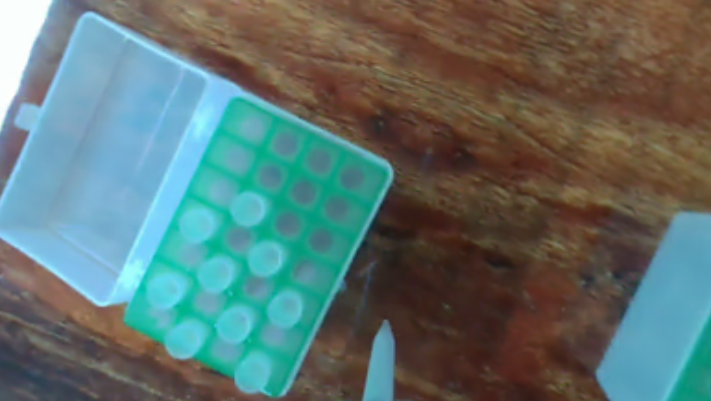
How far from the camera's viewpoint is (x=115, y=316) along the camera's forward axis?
541 mm

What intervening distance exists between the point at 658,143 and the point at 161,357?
0.34 m

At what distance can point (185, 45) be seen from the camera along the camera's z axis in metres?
0.53

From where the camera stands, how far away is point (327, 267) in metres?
0.40

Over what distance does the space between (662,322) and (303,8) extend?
0.28 m

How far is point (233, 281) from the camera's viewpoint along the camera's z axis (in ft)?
1.29

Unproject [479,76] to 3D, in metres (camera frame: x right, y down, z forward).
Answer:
(0.077, -0.077, 0.516)

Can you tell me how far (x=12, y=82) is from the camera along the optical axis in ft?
1.76

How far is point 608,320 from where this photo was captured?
0.52 meters

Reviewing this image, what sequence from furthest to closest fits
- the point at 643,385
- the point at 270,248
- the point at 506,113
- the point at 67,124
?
the point at 506,113 → the point at 67,124 → the point at 643,385 → the point at 270,248

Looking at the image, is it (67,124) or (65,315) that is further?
(65,315)

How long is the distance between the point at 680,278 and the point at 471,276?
12.8 cm

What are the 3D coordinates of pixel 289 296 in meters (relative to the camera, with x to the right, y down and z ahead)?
(-0.031, 0.045, 0.391)

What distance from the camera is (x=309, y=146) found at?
39.1 cm

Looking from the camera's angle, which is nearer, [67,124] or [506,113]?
[67,124]

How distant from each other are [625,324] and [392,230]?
0.15 m

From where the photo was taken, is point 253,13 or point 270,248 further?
point 253,13

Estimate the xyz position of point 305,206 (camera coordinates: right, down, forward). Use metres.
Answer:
(-0.023, 0.003, 0.392)

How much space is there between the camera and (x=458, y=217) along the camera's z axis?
1.712ft

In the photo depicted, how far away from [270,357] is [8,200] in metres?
0.17

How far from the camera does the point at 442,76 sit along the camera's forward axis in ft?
1.70

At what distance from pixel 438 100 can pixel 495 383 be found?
0.18 m

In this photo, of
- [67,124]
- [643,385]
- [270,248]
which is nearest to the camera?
[270,248]
